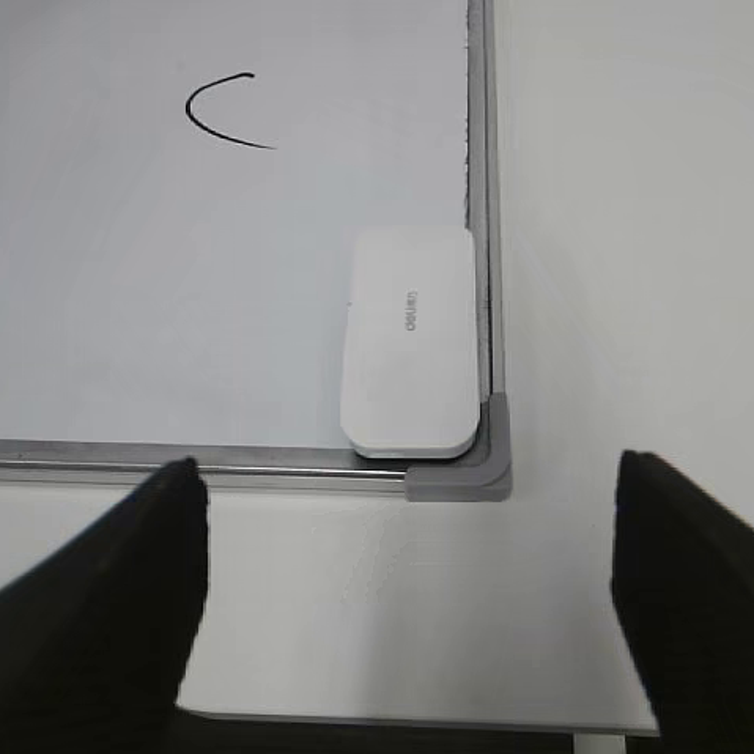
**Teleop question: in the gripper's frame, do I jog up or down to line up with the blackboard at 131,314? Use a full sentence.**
To aim directly at the blackboard at 131,314, the end effector must shift, in its own frame, down.

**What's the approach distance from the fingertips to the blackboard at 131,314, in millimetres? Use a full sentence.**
The fingertips would draw level with the blackboard at 131,314 after a forward move of 280 millimetres.

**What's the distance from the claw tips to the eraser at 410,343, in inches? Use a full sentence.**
Right now, the eraser at 410,343 is 9.7 inches from the gripper tips.

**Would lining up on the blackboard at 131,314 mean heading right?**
no

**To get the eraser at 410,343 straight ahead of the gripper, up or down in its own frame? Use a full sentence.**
For pointing at the eraser at 410,343, the required vertical shift in gripper coordinates is down.

